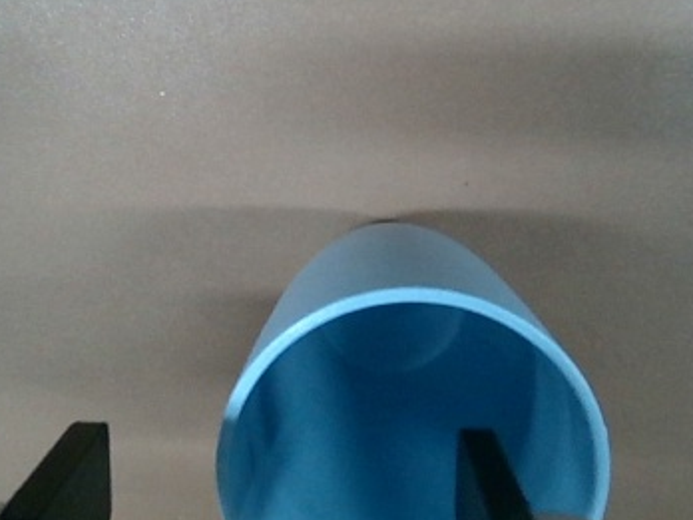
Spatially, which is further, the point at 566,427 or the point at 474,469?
the point at 566,427

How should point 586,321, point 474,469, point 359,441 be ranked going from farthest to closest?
point 586,321, point 359,441, point 474,469

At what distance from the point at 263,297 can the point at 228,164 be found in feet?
0.150

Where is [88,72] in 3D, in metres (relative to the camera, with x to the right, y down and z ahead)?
(-0.080, -0.058, 0.234)

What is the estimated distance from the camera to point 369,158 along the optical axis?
0.794 ft

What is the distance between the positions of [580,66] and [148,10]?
0.133 meters

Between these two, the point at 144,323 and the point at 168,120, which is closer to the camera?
the point at 168,120

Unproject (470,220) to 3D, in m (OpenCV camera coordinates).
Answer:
(0.040, -0.013, 0.248)

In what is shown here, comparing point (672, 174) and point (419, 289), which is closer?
point (419, 289)

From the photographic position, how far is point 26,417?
0.885 ft

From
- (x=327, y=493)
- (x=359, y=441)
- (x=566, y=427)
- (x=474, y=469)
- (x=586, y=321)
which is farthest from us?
(x=586, y=321)

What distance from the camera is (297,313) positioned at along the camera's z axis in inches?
6.15

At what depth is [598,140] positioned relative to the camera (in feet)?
0.787

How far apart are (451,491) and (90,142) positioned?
0.149 meters

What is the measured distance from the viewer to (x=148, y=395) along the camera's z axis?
267 millimetres

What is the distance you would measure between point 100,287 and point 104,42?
0.080 m

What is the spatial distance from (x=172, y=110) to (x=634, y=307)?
16.2 centimetres

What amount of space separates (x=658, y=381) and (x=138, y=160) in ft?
0.612

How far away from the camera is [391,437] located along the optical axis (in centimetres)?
23.2

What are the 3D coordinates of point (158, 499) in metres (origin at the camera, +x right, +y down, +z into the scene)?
(-0.067, 0.084, 0.279)

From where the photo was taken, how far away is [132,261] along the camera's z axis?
253mm

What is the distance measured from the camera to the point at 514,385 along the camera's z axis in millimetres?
218

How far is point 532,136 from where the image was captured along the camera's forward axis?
0.787ft
